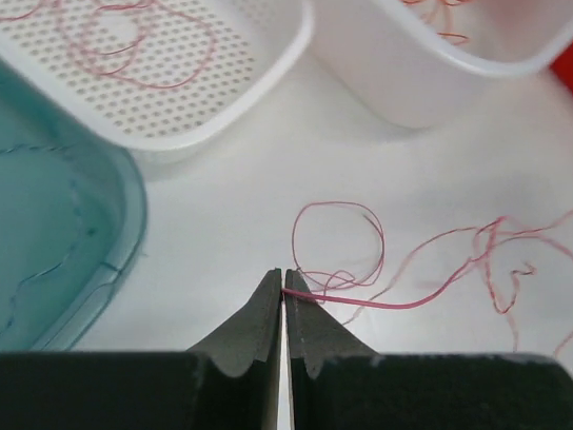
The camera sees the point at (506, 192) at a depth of 0.468m.
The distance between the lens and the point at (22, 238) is 0.357m.
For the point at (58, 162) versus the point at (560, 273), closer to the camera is the point at (58, 162).
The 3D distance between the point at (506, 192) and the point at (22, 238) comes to 0.495m.
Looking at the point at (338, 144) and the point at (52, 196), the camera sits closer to the point at (52, 196).
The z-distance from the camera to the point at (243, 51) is 0.452m.
